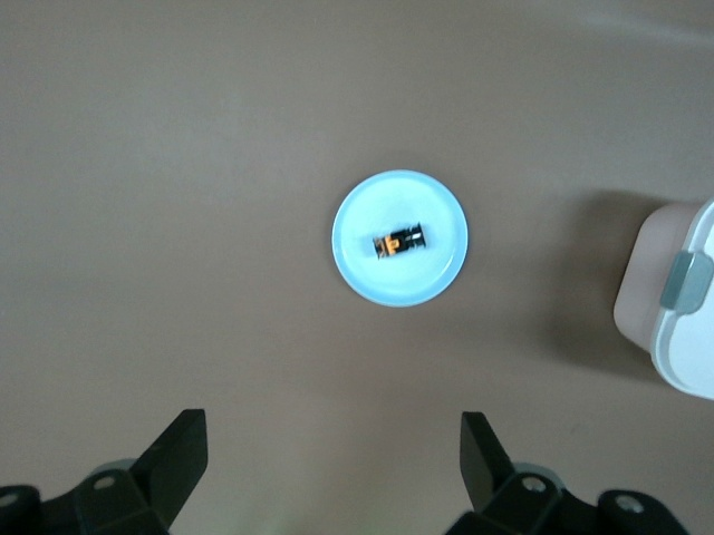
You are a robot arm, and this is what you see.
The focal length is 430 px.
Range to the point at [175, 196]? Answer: The point at [175, 196] sits about 61.0 cm away.
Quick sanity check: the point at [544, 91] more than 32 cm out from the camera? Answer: yes
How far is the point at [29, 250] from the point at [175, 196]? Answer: approx 23.7 cm
